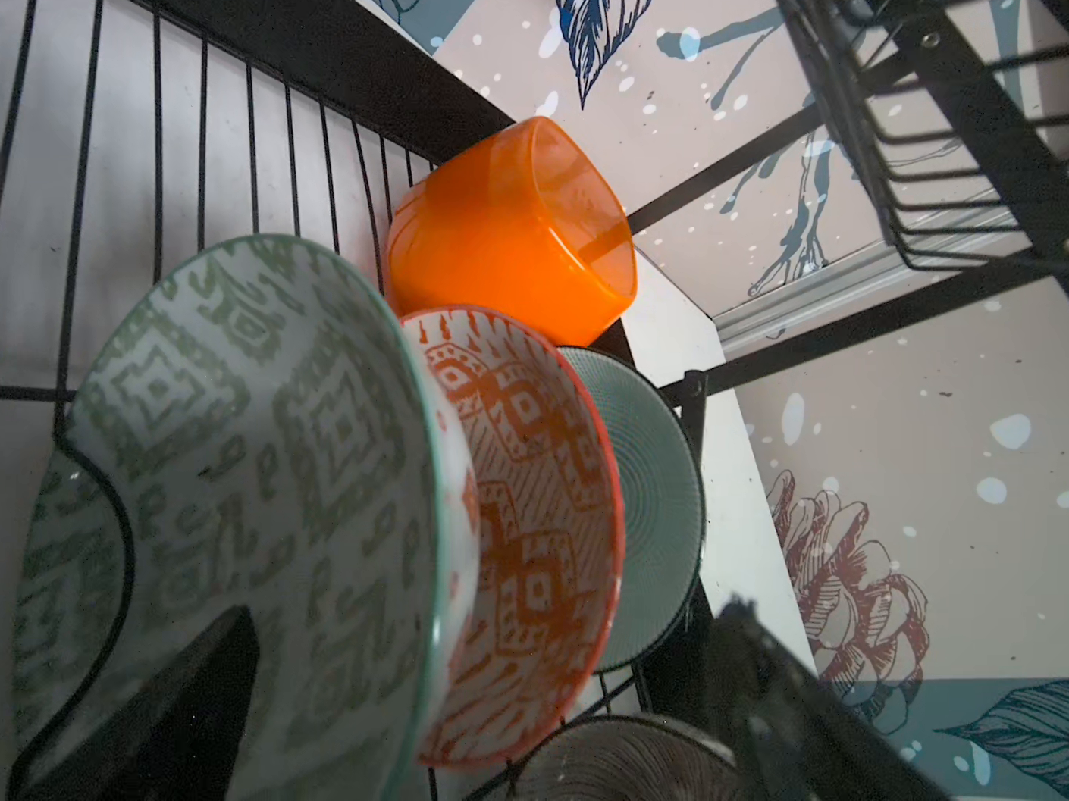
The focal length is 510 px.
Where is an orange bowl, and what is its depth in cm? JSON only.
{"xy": [507, 234], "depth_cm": 20.3}
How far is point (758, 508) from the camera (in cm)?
56.9
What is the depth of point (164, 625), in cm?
12.5
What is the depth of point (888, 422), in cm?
60.4
